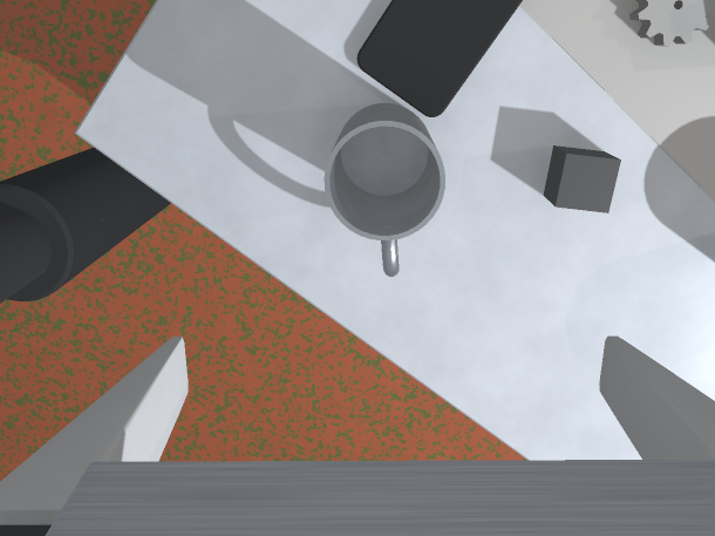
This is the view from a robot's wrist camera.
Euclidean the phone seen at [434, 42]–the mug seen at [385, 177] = 9.7cm
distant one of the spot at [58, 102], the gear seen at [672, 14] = the spot at [58, 102]
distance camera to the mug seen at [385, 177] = 48.6cm
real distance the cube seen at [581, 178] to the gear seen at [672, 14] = 11.6cm
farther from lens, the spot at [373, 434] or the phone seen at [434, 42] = the spot at [373, 434]
